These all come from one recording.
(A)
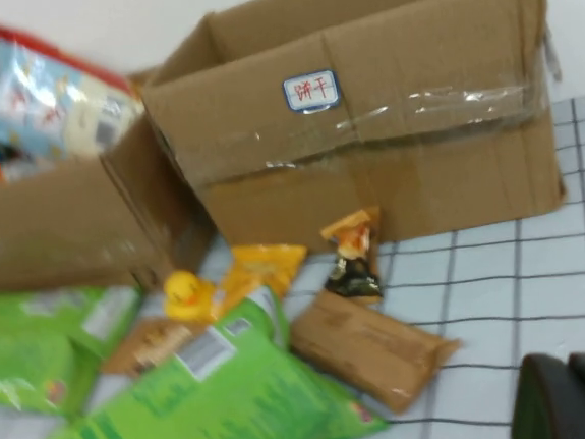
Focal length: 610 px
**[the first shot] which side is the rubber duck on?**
Left.

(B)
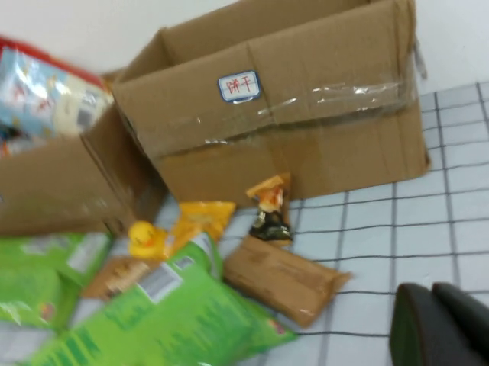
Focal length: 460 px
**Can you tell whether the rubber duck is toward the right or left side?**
Left.

